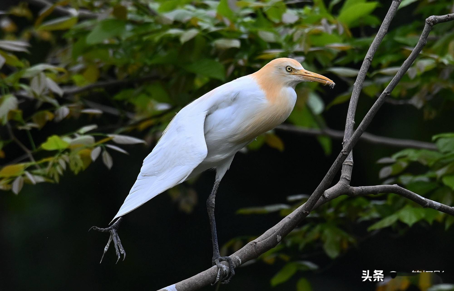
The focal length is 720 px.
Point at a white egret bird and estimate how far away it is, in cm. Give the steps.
Position in the image: (215, 138)
Edges: (101, 257), (297, 61)
Size in the image = √((297 − 101)² + (257 − 61)²) = 277 px
True size ≈ 41.0 cm
Depth = focal length × true size / size in the image = 720 × 41.0 / 277 = 106.6 cm
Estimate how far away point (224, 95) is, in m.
1.065
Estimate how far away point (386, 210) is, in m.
1.494
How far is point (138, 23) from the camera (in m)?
1.560
